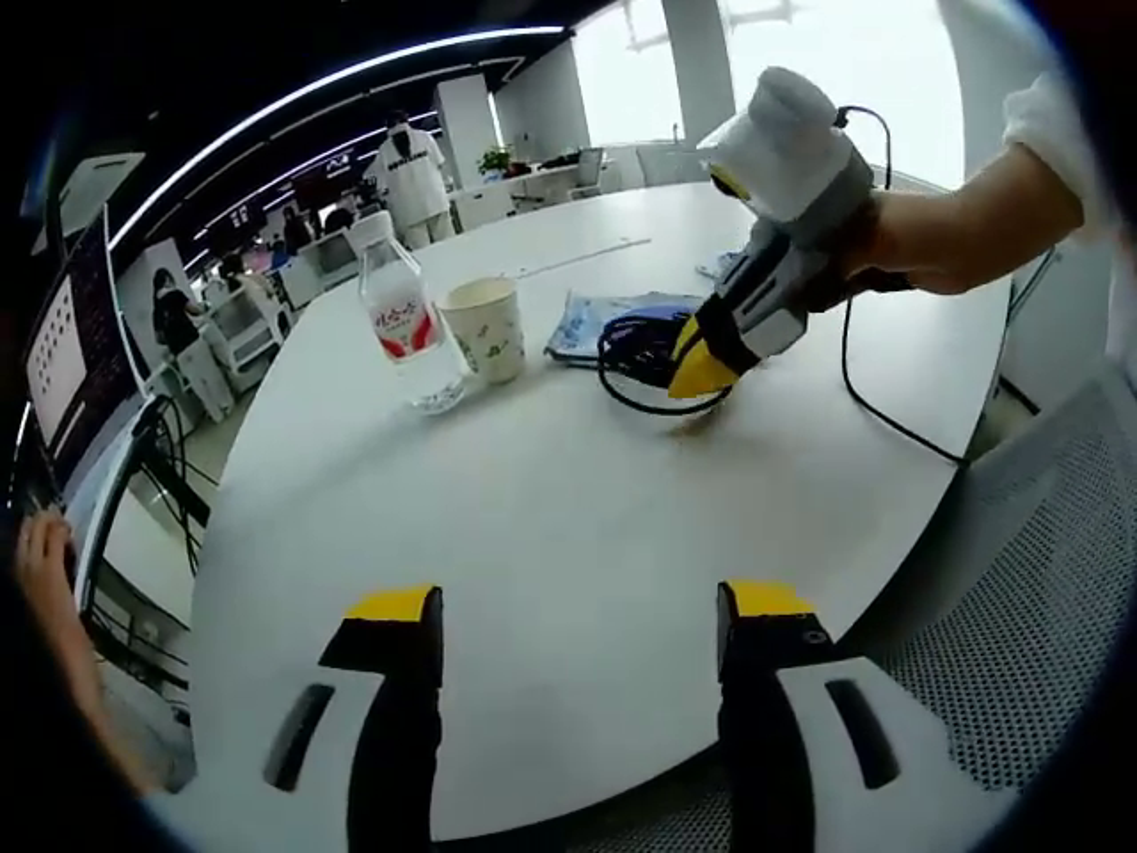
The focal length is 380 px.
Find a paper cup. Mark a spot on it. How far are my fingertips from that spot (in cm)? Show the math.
Where the fingertips would meet: at (572, 567), depth ≈ 12.4 cm
Paper cup: at (480, 310), depth ≈ 27.4 cm
Forward = object depth - fingertip depth = 27.4 - 12.4 = 15.0 cm
Right of the fingertips ≈ -7.5 cm
Down from the fingertips ≈ -13.8 cm
Straight-line distance = sqrt(forward^2 + right^2 + down^2) = sqrt(15.0^2 + (-7.5)^2 + (-13.8)^2) = 21.7 cm
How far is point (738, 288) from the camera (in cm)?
20.1
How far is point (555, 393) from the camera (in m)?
0.307
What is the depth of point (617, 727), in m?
0.125
